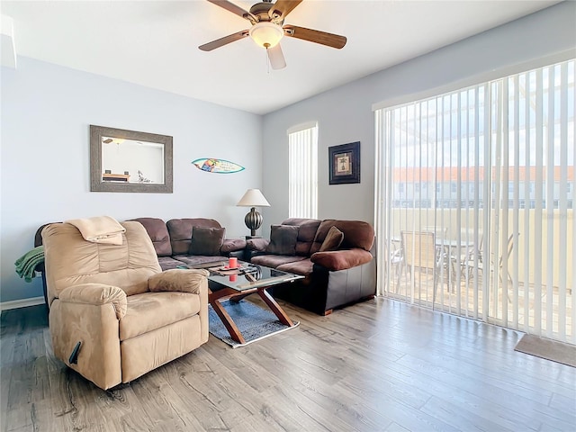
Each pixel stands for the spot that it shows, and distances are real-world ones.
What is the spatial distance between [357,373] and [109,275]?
6.55 ft

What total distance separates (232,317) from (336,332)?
3.49ft

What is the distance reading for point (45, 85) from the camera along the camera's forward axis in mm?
3396

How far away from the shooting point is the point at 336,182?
13.7 feet

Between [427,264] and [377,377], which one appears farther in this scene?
[427,264]

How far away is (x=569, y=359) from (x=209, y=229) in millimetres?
3889

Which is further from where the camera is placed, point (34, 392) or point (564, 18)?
point (564, 18)

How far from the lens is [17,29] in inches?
107

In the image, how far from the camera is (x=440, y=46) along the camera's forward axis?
3.02 metres

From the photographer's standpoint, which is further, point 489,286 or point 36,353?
point 489,286

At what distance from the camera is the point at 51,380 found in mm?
1922

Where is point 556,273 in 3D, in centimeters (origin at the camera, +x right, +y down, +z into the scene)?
(224, 48, 245)

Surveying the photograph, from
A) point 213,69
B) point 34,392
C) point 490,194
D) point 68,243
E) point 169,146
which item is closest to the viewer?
point 34,392

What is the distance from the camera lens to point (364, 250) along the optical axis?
3.45 m

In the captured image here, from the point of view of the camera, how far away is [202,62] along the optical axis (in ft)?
11.0

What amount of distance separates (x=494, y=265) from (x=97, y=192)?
4.58m

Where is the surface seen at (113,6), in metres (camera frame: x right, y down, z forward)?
(-1.42, -1.71, 2.39)

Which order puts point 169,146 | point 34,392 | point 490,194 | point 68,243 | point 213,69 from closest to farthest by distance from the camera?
point 34,392 → point 68,243 → point 490,194 → point 213,69 → point 169,146

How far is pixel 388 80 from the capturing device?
353 centimetres

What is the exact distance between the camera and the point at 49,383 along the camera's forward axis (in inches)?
74.1

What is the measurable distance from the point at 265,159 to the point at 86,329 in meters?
4.16

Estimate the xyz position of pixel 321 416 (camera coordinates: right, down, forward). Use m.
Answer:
(0.18, 1.08, 1.58)

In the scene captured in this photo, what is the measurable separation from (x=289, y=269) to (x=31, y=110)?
3.43 metres
